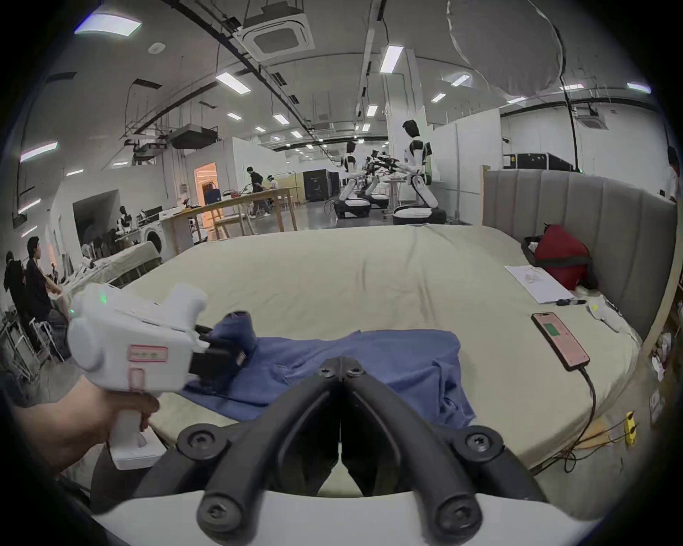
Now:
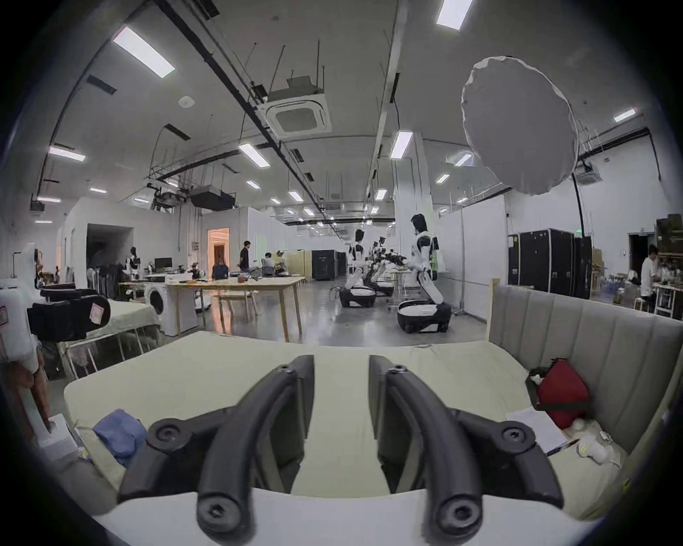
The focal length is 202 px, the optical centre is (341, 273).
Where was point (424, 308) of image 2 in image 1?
[418, 210]
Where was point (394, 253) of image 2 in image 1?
[386, 156]
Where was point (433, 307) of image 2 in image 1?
[428, 210]
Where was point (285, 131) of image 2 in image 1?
[265, 53]
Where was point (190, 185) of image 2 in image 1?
[168, 131]
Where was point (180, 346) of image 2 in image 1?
[182, 256]
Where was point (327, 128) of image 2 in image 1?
[310, 44]
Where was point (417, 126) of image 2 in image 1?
[408, 43]
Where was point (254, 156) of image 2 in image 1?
[233, 84]
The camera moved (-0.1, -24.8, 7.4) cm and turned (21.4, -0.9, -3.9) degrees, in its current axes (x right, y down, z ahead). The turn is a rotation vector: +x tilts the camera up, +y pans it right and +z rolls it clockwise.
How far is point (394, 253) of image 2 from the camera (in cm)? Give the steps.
In image 1: (386, 156)
Lens distortion: too large to triangulate
Depth ≈ 237.2 cm
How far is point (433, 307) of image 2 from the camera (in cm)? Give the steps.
In image 1: (428, 210)
Lens distortion: too large to triangulate
Depth ≈ 234.7 cm
